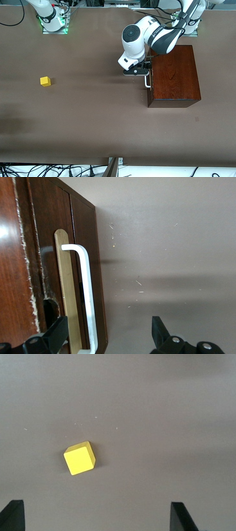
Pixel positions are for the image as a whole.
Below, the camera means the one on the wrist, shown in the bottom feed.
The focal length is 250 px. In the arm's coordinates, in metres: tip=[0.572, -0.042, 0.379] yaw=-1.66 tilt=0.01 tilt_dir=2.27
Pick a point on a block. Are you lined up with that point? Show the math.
Block: at (79, 458)
Spot straight below the gripper: (111, 422)
Gap right in the picture ≈ -0.062 m
Gap up in the picture ≈ -0.064 m
Picture right, in the arm's axes = (cos(yaw), sin(yaw)) = (cos(-1.66), sin(-1.66)) = (-0.089, -0.996)
Picture up, in the arm's axes = (-sin(yaw), cos(yaw)) = (0.996, -0.089)
Move = gap right × picture right + gap up × picture up = -0.062 × (-0.089, -0.996) + (-0.064) × (0.996, -0.089) = (-0.058, 0.067) m
Target = tip + move = (0.572, -0.042) + (-0.058, 0.067) = (0.514, 0.025) m
Distance to move = √((-0.058)² + 0.067²) = 0.089 m
Lined up (within 0.02 m)? 0.089 ≥ 0.02, so no
